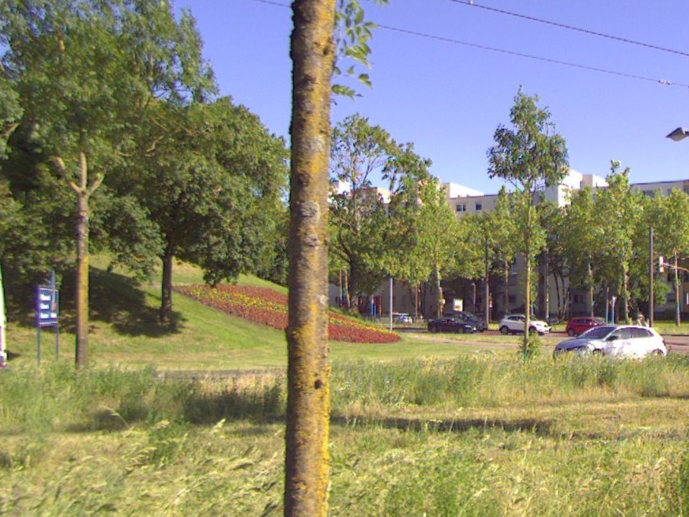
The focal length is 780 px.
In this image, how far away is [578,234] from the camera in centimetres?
7721

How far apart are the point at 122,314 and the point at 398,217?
18343mm

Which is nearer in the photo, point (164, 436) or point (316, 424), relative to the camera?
point (164, 436)

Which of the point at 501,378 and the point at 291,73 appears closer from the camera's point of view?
the point at 291,73

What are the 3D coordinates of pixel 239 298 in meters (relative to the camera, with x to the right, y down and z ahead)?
(-4.40, 1.68, 34.50)

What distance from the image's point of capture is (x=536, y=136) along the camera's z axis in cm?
1622

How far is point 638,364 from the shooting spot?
1324cm

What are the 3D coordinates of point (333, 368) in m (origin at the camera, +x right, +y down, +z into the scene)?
(-0.16, 1.81, 13.37)

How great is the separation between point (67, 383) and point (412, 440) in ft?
15.6

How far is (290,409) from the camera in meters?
9.86

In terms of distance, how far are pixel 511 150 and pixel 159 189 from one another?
49.7ft

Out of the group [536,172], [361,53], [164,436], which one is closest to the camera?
[361,53]

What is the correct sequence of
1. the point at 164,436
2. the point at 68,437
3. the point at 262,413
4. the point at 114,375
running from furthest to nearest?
the point at 114,375 → the point at 262,413 → the point at 68,437 → the point at 164,436

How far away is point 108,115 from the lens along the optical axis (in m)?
13.8

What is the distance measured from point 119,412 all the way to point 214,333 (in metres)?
19.5

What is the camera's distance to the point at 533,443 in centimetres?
740

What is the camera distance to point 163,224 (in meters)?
28.0

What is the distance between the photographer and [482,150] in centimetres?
1683

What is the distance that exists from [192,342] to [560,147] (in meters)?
15.3

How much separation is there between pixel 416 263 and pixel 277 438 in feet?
117

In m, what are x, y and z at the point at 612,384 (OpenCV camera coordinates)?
(4.43, 2.00, 12.30)

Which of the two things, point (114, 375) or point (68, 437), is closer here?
point (68, 437)

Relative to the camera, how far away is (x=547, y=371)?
12607 millimetres
